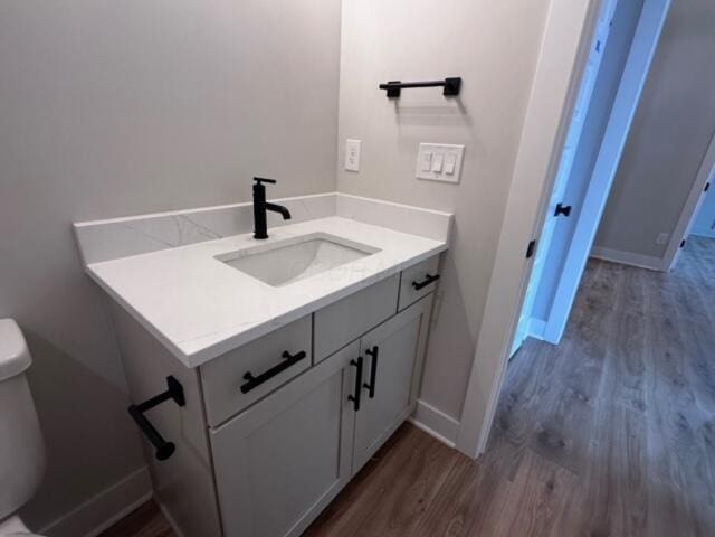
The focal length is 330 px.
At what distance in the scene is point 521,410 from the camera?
168cm

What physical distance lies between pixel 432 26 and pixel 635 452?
1.91 m

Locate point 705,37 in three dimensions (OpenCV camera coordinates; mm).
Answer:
(3158, -2093, 3037)

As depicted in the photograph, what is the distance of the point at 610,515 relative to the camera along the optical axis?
1218mm

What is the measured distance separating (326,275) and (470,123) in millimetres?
707

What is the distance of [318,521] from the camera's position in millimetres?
1151

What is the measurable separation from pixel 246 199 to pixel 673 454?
2.09m

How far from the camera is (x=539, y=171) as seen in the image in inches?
39.2

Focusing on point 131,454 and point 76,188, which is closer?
point 76,188

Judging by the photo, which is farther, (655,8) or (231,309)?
(655,8)

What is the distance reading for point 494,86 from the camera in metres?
1.03

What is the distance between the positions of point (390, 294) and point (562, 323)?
170 centimetres

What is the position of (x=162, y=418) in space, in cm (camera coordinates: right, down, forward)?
(-50, 39, 86)

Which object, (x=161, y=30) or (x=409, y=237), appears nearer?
(x=161, y=30)

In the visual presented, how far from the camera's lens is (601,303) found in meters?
2.84

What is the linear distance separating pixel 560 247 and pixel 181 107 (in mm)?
2128

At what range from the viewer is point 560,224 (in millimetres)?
2059

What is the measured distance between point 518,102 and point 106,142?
1.15 m

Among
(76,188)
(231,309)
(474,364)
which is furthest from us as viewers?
(474,364)

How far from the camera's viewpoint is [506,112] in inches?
40.4

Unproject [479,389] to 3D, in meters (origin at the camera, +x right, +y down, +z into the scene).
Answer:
(0.48, 0.48, 1.32)

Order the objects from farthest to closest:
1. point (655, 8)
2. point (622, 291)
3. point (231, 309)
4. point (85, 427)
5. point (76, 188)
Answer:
point (622, 291) > point (655, 8) > point (85, 427) > point (76, 188) > point (231, 309)

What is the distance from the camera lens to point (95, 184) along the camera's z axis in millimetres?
859
